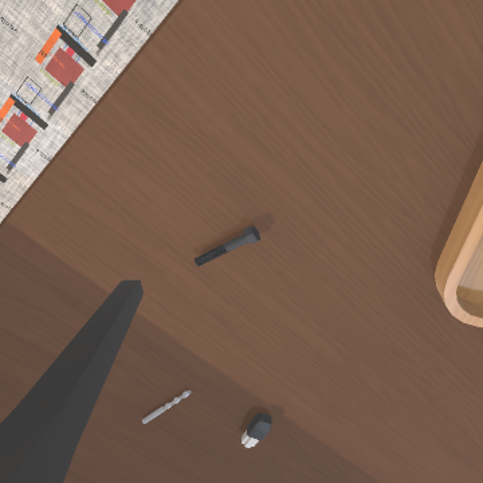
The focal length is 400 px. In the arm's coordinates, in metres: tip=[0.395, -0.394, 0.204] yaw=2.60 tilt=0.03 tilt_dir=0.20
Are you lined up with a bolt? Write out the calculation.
Bolt: at (230, 246)
Where the gripper would land: (309, 154)
Gap right in the picture ≈ -0.047 m
Gap up in the picture ≈ -0.054 m
Picture right, in the arm's axes = (cos(yaw), sin(yaw)) = (cos(2.60), sin(2.60)) = (-0.857, 0.516)
Picture up, in the arm's axes = (-sin(yaw), cos(yaw)) = (-0.516, -0.857)
Move = gap right · picture right + gap up · picture up = -0.047 · (-0.857, 0.516) + (-0.054) · (-0.516, -0.857) = (0.068, 0.022) m
New position = tip + move = (0.395, -0.394) + (0.068, 0.022) = (0.463, -0.372) m
Distance to move = √(0.068² + 0.022²) = 0.071 m
Lined up (within 0.02 m)? 0.071 ≥ 0.02, so no
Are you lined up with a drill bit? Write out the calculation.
Drill bit: at (167, 407)
Where the gripper would land: (309, 154)
Gap right in the picture ≈ -0.113 m
Gap up in the picture ≈ -0.212 m
Picture right, in the arm's axes = (cos(yaw), sin(yaw)) = (cos(2.60), sin(2.60)) = (-0.857, 0.516)
Picture up, in the arm's axes = (-sin(yaw), cos(yaw)) = (-0.516, -0.857)
Move = gap right · picture right + gap up · picture up = -0.113 · (-0.857, 0.516) + (-0.212) · (-0.516, -0.857) = (0.206, 0.123) m
New position = tip + move = (0.395, -0.394) + (0.206, 0.123) = (0.601, -0.271) m
Distance to move = √(0.206² + 0.123²) = 0.240 m
Lined up (within 0.02 m)? 0.240 ≥ 0.02, so no
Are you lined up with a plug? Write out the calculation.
Plug: at (256, 430)
Where the gripper would land: (309, 154)
Gap right in the picture ≈ -0.039 m
Gap up in the picture ≈ -0.228 m
Picture right, in the arm's axes = (cos(yaw), sin(yaw)) = (cos(2.60), sin(2.60)) = (-0.857, 0.516)
Picture up, in the arm's axes = (-sin(yaw), cos(yaw)) = (-0.516, -0.857)
Move = gap right · picture right + gap up · picture up = -0.039 · (-0.857, 0.516) + (-0.228) · (-0.516, -0.857) = (0.151, 0.175) m
New position = tip + move = (0.395, -0.394) + (0.151, 0.175) = (0.546, -0.219) m
Distance to move = √(0.151² + 0.175²) = 0.231 m
Lined up (within 0.02 m)? 0.231 ≥ 0.02, so no
